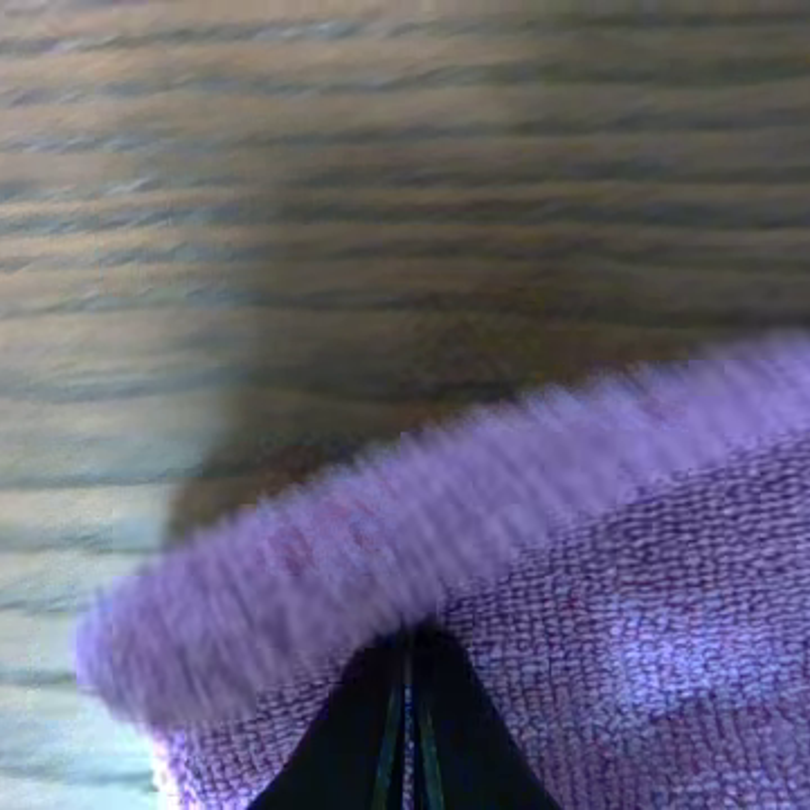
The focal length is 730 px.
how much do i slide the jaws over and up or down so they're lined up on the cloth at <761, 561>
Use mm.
43 mm to the right and 17 mm up

